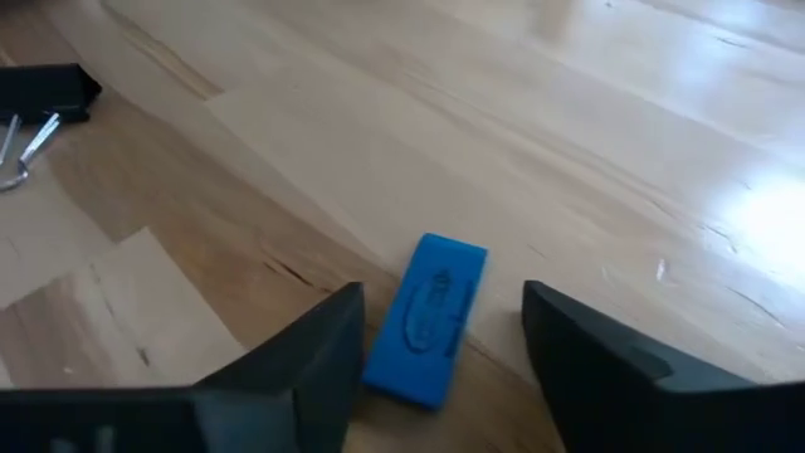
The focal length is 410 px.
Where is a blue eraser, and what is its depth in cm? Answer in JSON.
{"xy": [418, 344], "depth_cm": 9.0}
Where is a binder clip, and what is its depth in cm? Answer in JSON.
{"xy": [48, 93], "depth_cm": 13.9}
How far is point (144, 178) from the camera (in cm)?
12.2
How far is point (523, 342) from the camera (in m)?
0.10
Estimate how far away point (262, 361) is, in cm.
6.4
